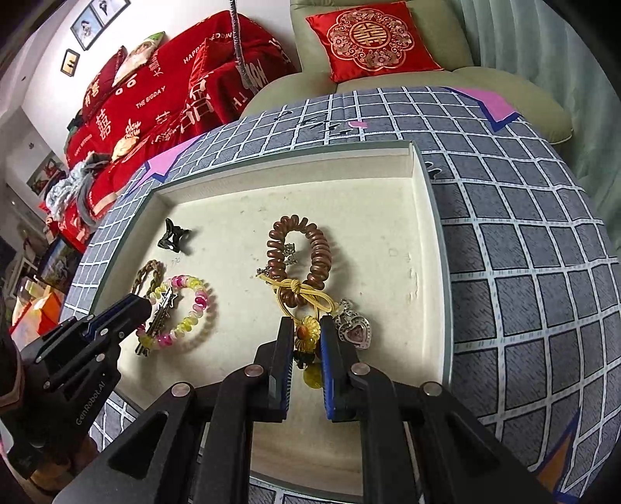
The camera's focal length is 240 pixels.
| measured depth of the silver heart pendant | 0.122 meters |
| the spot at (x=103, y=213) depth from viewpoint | 1.164 meters |
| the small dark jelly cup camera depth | not found |
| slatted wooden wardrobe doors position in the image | not in this picture |
